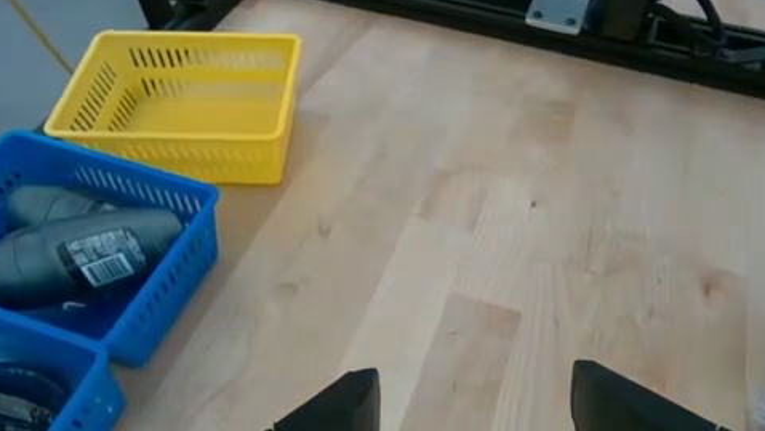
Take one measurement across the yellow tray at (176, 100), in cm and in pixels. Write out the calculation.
Actual size ≈ 15.4 cm
Edges: (61, 98), (293, 110)
Apparent size = sqrt((293 - 61)^2 + (110 - 98)^2) = 232 px
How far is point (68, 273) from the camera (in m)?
0.278
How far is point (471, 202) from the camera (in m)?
0.380
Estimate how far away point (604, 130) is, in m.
0.426
